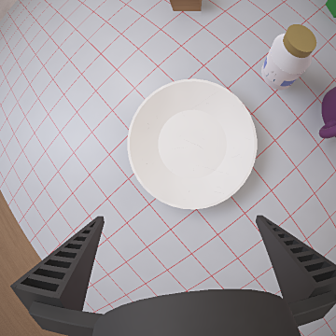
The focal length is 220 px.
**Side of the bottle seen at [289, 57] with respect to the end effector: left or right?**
Right, I think.

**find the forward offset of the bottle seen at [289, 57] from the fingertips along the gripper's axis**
Something like 9.4 cm.

